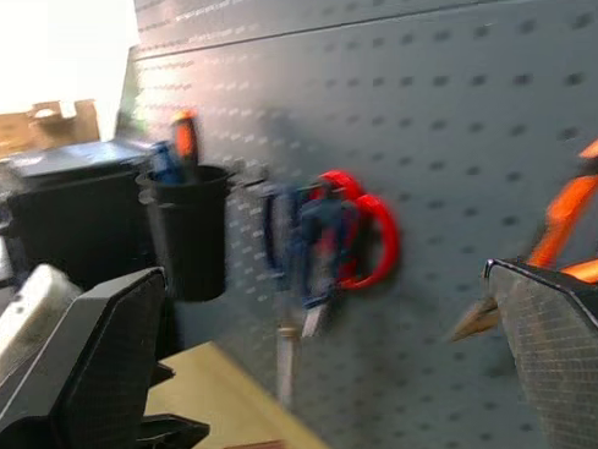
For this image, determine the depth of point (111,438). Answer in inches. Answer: Around 3 inches.
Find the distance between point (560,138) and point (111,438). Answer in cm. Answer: Just about 23 centimetres.
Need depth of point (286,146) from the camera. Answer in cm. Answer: 41 centimetres from the camera.
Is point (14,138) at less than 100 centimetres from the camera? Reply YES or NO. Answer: NO.
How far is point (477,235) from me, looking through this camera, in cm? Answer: Its depth is about 28 centimetres.
